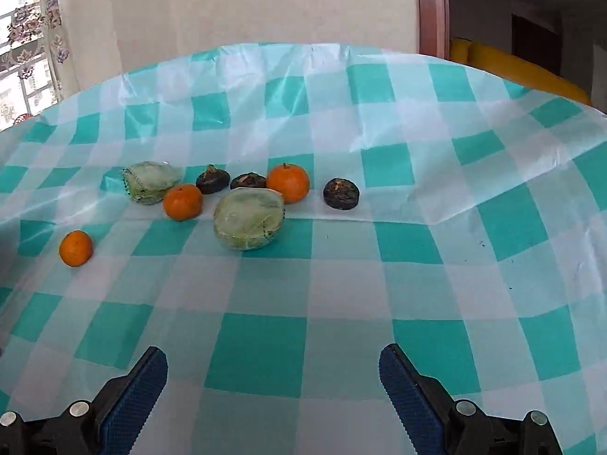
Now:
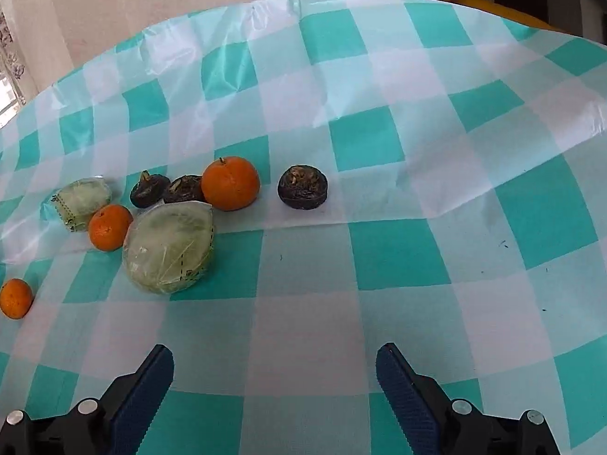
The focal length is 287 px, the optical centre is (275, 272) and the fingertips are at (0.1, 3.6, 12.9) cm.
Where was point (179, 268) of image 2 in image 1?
[262, 229]
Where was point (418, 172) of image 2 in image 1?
[424, 193]
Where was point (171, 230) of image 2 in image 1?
[254, 205]
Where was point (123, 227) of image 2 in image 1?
[197, 202]
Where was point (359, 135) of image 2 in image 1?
[383, 163]
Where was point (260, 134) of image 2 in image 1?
[307, 152]
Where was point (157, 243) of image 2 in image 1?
[244, 211]
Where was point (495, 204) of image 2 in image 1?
[477, 216]
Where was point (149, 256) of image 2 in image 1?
[238, 219]
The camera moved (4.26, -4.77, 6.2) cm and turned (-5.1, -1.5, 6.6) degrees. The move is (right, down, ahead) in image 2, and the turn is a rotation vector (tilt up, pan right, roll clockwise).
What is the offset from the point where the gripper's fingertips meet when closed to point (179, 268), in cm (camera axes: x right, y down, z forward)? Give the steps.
Same point in image 1: (262, 229)
Lens distortion: small
Without the rotation = (262, 229) rotated by (5.1, 1.5, -6.6) degrees = (263, 204)
Shift in x = 263 - 179 = 84 px
Pixels from centre = 263 - 275 = -12 px
Depth = (focal length * move right - pixels from centre * move ahead) / shift = (287 * 4.26 - (-12) * 6.2) / 84 = (1222.62 - (-74.4)) / 84 = 1297.02 / 84 = 15.4 cm
Right of the camera ~ -5.4 cm
Down from the camera ~ -0.2 cm
From the fingertips = (right, down, depth) - fingertips = (-5.4, -0.2, 15.4) - (0.1, 3.6, 12.9) = (-5.5, -3.8, 2.5) cm
Between the fingers? no
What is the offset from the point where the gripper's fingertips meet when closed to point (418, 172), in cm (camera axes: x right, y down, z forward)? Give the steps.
Same point in image 1: (424, 193)
Lens distortion: too large to triangulate
Depth ~ 18.5 cm
Right of the camera ~ 10.7 cm
Down from the camera ~ -7.4 cm
From the fingertips = (right, down, depth) - fingertips = (10.7, -7.4, 18.5) - (0.1, 3.6, 12.9) = (10.6, -11.0, 5.6) cm
Between the fingers? no
